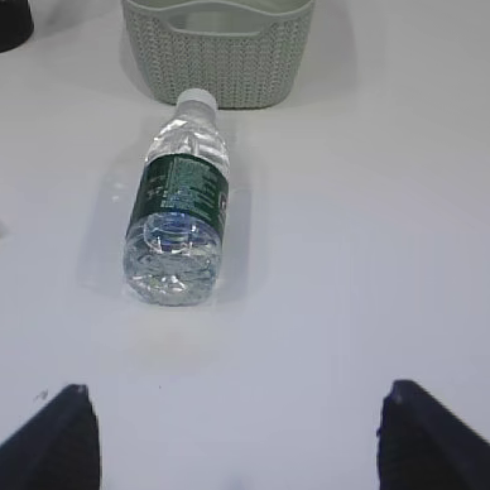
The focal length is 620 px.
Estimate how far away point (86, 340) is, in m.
0.383
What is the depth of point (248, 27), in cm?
45.3
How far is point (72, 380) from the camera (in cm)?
36.6
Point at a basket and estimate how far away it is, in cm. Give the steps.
Position in the image: (219, 48)
Endpoints: (131, 50), (303, 50)
Size in the image = 303 - 131 = 172 px
True size ≈ 13.6 cm
Depth = focal length × true size / size in the image = 620 × 13.6 / 172 = 49.0 cm
